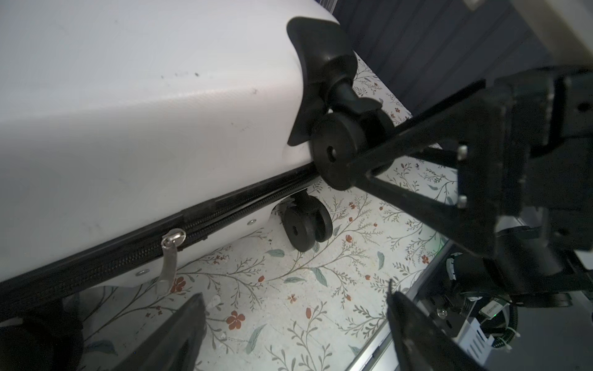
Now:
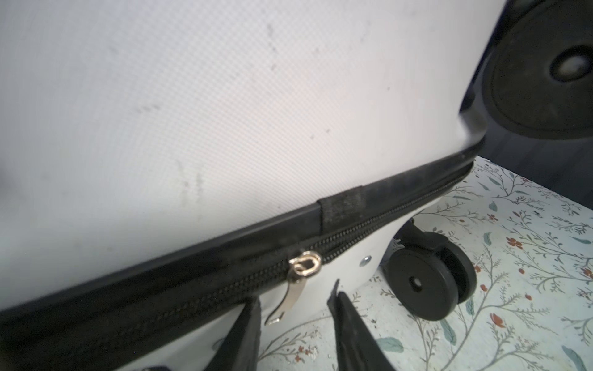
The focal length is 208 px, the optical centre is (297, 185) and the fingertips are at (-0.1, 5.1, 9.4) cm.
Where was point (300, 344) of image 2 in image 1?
[217, 254]
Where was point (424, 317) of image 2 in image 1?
[297, 248]
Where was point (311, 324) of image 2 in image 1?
[227, 243]
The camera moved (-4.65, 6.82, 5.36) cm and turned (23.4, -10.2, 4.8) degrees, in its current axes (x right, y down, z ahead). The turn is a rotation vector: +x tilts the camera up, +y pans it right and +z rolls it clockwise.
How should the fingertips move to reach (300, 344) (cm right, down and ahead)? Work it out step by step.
In image 1: (217, 254)
Lens distortion: small
With the camera's turn undone = (217, 254) rotated by (-23.4, 10.2, -4.8) degrees = (253, 370)
Disparity in x = 253 - 300 = -47 px
Pixels from centre = 253 - 297 = -44 px
Depth = (focal length * move right - pixels from centre * move ahead) / disparity = (208 * (-4.65) - (-44) * 5.36) / (-47) = (-967.2 - (-235.84)) / (-47) = -731.36 / (-47) = 15.6 cm
Right of the camera ~ 0.2 cm
Down from the camera ~ 11.2 cm
Offset = (right, down, depth) - fingertips = (0.2, 11.2, 15.6) - (-0.1, 5.1, 9.4) = (0.3, 6.1, 6.2) cm
Between the fingers? no
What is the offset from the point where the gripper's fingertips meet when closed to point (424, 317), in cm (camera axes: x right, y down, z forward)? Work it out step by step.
In image 1: (297, 248)
Lens distortion: small
With the camera's turn undone = (297, 248) rotated by (-23.4, 10.2, -4.8) degrees = (351, 362)
Disparity in x = 351 - 424 = -73 px
Pixels from centre = 351 - 297 = 54 px
Depth = (focal length * move right - pixels from centre * move ahead) / disparity = (208 * (-4.65) - 54 * 5.36) / (-73) = (-967.2 - 289.44) / (-73) = -1256.64 / (-73) = 17.2 cm
Right of the camera ~ 10.5 cm
Down from the camera ~ 10.2 cm
Offset = (right, down, depth) - fingertips = (10.5, 10.2, 17.2) - (-0.1, 5.1, 9.4) = (10.6, 5.1, 7.8) cm
Between the fingers? no
